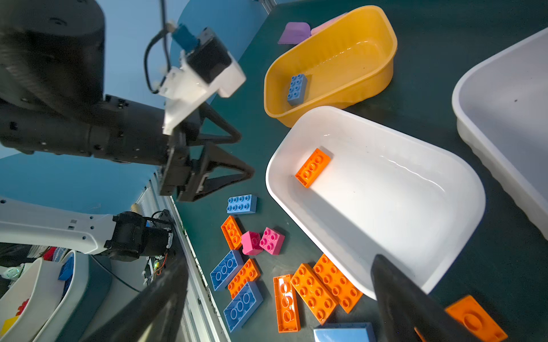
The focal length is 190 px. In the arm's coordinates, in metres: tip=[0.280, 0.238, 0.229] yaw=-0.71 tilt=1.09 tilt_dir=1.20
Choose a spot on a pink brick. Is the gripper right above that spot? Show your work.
Pink brick: pixel (273, 239)
Going straight down, the gripper lands at: (350, 272)
Error right in the picture ≈ -0.130 m
Error up in the picture ≈ 0.048 m
Picture right, in the arm's axes = (cos(yaw), sin(yaw)) = (cos(-0.71), sin(-0.71)) = (0.758, -0.652)
Picture up, in the arm's axes = (-sin(yaw), cos(yaw)) = (0.652, 0.758)
Move = error right × picture right + error up × picture up = -0.130 × (0.758, -0.652) + 0.048 × (0.652, 0.758) = (-0.067, 0.121) m
New position = tip + move = (0.280, 0.238) + (-0.067, 0.121) = (0.213, 0.359) m
Distance to move = √((-0.067)² + 0.121²) = 0.138 m
Lined up (within 0.02 m)? 0.138 ≥ 0.02, so no
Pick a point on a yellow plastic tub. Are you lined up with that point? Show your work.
Yellow plastic tub: pixel (345, 58)
Going straight down, the gripper lands at: (350, 272)
Error right in the picture ≈ 0.050 m, after correcting for the viewing angle (in raw pixels, the point is left of the landing spot)
Error up in the picture ≈ 0.370 m
Picture right, in the arm's axes = (cos(yaw), sin(yaw)) = (cos(-0.71), sin(-0.71)) = (0.758, -0.652)
Picture up, in the arm's axes = (-sin(yaw), cos(yaw)) = (0.652, 0.758)
Move = error right × picture right + error up × picture up = 0.050 × (0.758, -0.652) + 0.370 × (0.652, 0.758) = (0.279, 0.248) m
New position = tip + move = (0.280, 0.238) + (0.279, 0.248) = (0.559, 0.486) m
Distance to move = √(0.279² + 0.248²) = 0.373 m
Lined up (within 0.02 m)? 0.373 ≥ 0.02, so no
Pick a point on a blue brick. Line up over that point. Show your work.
Blue brick: pixel (246, 302)
Going straight down, the gripper lands at: (350, 272)
Error right in the picture ≈ -0.181 m
Error up in the picture ≈ -0.037 m
Picture right, in the arm's axes = (cos(yaw), sin(yaw)) = (cos(-0.71), sin(-0.71)) = (0.758, -0.652)
Picture up, in the arm's axes = (-sin(yaw), cos(yaw)) = (0.652, 0.758)
Move = error right × picture right + error up × picture up = -0.181 × (0.758, -0.652) + (-0.037) × (0.652, 0.758) = (-0.161, 0.090) m
New position = tip + move = (0.280, 0.238) + (-0.161, 0.090) = (0.119, 0.328) m
Distance to move = √((-0.161)² + 0.090²) = 0.184 m
Already lined up (within 0.02 m)? 0.184 ≥ 0.02, so no
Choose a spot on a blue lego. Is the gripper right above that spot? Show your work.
Blue lego: pixel (242, 204)
Going straight down, the gripper lands at: (350, 272)
Error right in the picture ≈ -0.205 m
Error up in the picture ≈ 0.118 m
Picture right, in the arm's axes = (cos(yaw), sin(yaw)) = (cos(-0.71), sin(-0.71)) = (0.758, -0.652)
Picture up, in the arm's axes = (-sin(yaw), cos(yaw)) = (0.652, 0.758)
Move = error right × picture right + error up × picture up = -0.205 × (0.758, -0.652) + 0.118 × (0.652, 0.758) = (-0.078, 0.223) m
New position = tip + move = (0.280, 0.238) + (-0.078, 0.223) = (0.202, 0.461) m
Distance to move = √((-0.078)² + 0.223²) = 0.236 m
Lined up (within 0.02 m)? 0.236 ≥ 0.02, so no
